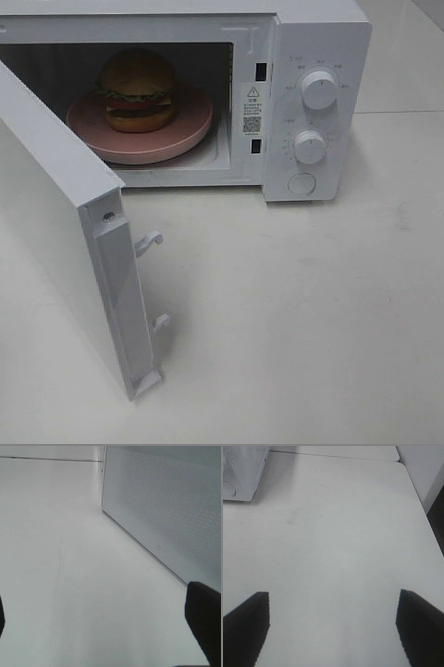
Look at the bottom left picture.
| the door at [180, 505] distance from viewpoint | 0.354 m. |
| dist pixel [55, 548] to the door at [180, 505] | 0.248 m. |
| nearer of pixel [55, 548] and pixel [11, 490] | Pixel [55, 548]. |
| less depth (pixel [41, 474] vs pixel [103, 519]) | Pixel [103, 519]. |
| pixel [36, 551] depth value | 0.449 m. |
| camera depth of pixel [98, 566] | 0.438 m. |
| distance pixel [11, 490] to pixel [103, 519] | 0.256 m. |
